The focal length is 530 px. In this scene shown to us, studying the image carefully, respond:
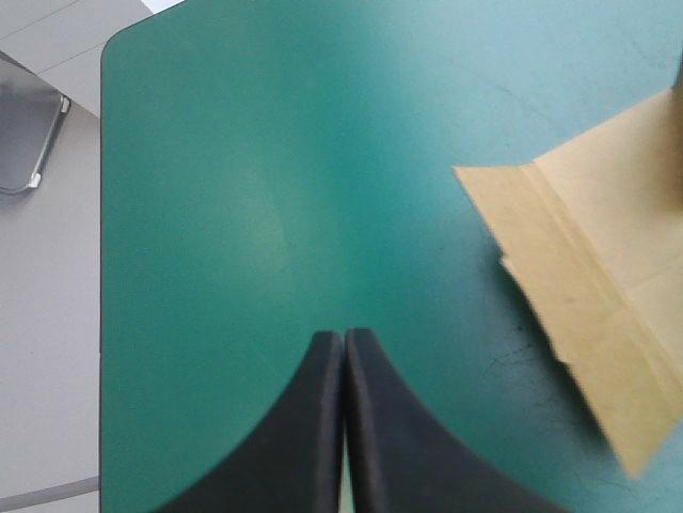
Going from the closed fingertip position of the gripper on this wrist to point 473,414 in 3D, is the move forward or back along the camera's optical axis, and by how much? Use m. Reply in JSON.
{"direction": "forward", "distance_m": 0.238}

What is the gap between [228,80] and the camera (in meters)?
0.528

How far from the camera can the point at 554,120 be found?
401 mm

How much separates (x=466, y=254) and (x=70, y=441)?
4.617 feet

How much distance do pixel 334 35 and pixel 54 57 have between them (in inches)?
34.59

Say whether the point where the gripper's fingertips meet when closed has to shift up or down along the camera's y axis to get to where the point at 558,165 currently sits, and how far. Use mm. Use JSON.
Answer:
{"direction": "up", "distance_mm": 79}

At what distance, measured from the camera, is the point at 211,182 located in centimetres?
49.6

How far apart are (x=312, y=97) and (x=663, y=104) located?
27.8cm

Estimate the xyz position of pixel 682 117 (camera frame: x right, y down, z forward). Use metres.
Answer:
(0.239, -0.078, 0.369)

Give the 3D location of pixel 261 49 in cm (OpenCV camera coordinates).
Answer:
(-7.5, -17.9, 52.6)

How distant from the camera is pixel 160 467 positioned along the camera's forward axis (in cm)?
42.5

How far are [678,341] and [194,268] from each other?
1.209 ft

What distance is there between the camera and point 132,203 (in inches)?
20.52

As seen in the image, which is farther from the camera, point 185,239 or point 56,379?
point 56,379

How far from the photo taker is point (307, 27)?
51.4 centimetres

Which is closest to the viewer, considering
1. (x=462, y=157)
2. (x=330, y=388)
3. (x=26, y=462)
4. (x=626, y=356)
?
(x=330, y=388)

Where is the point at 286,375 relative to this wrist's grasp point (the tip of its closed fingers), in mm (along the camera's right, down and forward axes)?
(-41, 82, 292)

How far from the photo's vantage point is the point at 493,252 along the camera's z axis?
1.269 ft

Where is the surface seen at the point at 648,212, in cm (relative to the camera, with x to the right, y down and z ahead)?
(20.8, -1.2, 35.7)

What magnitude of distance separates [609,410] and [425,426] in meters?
0.302

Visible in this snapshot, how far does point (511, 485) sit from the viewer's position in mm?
63

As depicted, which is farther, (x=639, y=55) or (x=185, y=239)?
(x=185, y=239)

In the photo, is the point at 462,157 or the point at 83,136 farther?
the point at 83,136

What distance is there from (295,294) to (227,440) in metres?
0.123

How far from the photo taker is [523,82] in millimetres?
419

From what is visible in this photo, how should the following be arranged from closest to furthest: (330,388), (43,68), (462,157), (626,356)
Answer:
(330,388)
(626,356)
(462,157)
(43,68)

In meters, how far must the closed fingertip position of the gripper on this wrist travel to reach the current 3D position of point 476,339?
0.274
